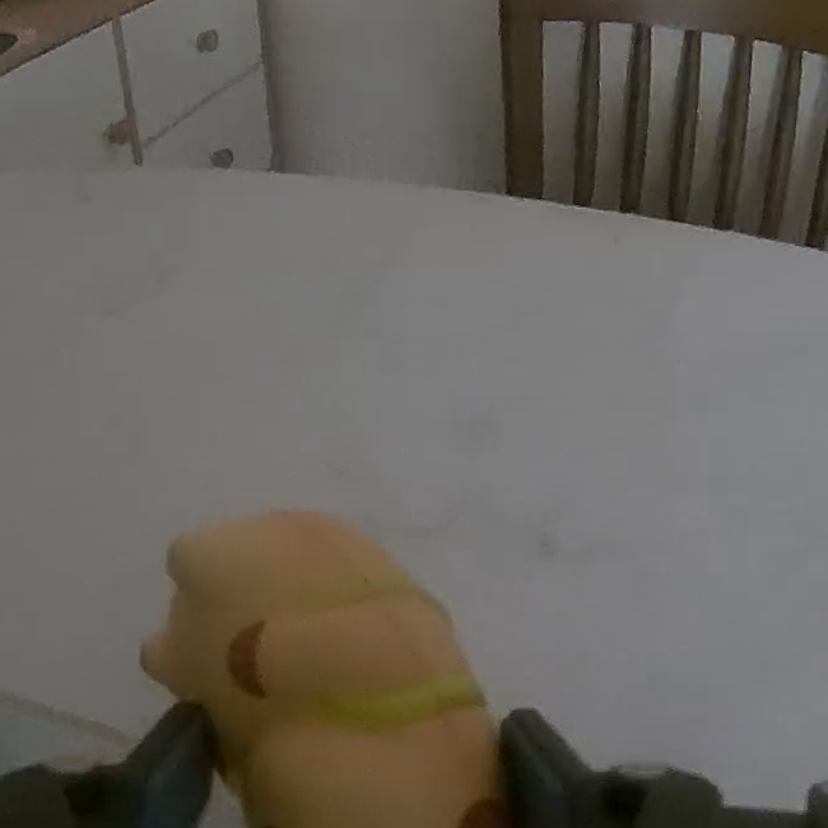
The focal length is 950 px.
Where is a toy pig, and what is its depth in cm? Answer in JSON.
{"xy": [335, 688], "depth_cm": 12.4}
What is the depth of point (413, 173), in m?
1.12
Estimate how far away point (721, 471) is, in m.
0.28
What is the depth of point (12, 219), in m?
0.45
